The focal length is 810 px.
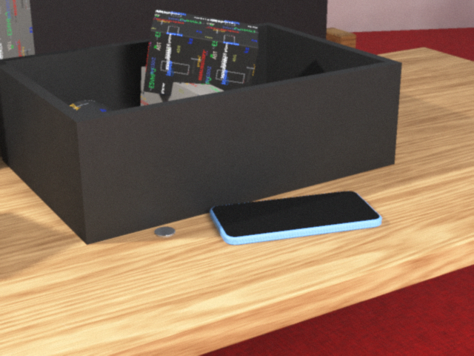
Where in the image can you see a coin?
(164, 231)

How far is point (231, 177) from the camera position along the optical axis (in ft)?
2.698

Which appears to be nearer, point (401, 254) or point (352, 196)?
point (401, 254)

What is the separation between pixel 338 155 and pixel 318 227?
0.144 meters

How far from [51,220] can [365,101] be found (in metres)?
0.356

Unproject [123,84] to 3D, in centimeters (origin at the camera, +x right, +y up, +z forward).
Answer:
(-14.0, 11.4, 100.0)

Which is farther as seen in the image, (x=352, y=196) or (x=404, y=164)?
(x=404, y=164)

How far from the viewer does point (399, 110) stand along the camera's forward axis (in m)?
1.129

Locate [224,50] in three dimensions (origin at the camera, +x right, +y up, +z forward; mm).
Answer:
(-14, 142, 904)

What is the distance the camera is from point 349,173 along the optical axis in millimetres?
909

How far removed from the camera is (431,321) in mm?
1750

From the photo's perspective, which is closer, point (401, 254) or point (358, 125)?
point (401, 254)

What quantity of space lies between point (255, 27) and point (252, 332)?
416 mm

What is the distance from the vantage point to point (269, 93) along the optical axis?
81.4 centimetres

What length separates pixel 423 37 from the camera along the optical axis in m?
4.281

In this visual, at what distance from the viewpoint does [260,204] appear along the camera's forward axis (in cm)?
82.0

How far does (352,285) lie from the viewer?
0.704m

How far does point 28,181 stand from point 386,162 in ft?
1.320
